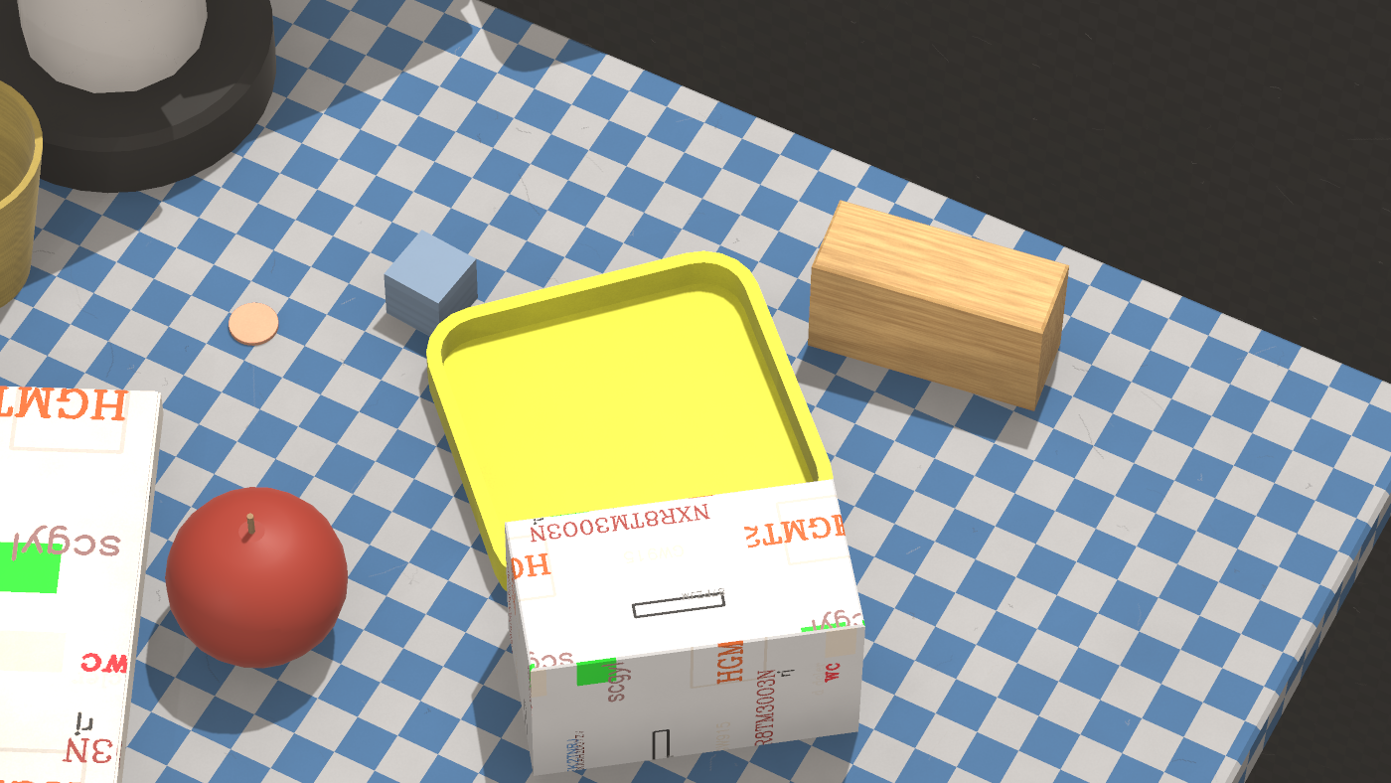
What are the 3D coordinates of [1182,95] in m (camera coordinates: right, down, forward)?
(0.225, -0.136, 2.424)

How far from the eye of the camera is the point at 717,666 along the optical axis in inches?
76.30

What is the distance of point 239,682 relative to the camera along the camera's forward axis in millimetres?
2004

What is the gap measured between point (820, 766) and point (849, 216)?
0.23 meters

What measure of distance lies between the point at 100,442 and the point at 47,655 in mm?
99

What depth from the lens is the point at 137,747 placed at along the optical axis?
1.99m

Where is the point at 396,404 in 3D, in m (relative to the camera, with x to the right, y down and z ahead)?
(-0.118, 0.005, 2.079)

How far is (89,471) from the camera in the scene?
80.34 inches

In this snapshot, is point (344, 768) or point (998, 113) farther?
point (998, 113)

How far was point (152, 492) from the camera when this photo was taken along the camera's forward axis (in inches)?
80.56

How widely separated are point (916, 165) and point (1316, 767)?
0.45m

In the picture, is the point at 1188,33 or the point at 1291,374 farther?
the point at 1188,33

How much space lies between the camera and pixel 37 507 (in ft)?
6.66

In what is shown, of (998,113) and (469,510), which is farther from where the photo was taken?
(998,113)

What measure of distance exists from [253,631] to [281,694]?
0.04m

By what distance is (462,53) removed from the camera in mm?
2181

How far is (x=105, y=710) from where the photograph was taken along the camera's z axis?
1.98 m

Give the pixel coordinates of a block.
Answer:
(429,283)

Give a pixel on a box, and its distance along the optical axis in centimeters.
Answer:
(684, 626), 193.1 centimeters
